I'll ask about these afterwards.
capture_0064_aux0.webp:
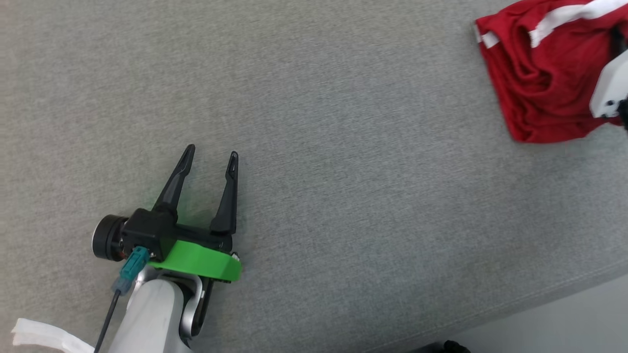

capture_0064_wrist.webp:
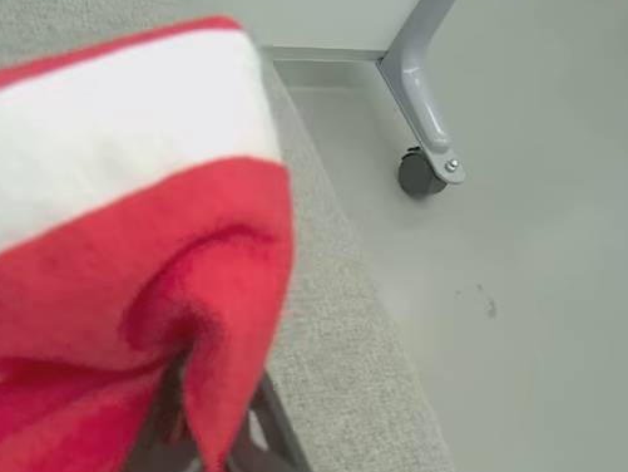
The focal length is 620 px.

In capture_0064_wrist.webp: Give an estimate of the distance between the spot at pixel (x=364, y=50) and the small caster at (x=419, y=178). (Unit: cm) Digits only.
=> 17.5
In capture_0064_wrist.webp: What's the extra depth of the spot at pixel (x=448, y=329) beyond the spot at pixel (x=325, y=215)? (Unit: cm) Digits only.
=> 48.1
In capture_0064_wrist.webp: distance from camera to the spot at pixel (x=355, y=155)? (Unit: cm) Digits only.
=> 88.4
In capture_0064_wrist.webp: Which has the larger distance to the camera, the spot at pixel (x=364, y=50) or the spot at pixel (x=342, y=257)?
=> spot at pixel (x=364, y=50)
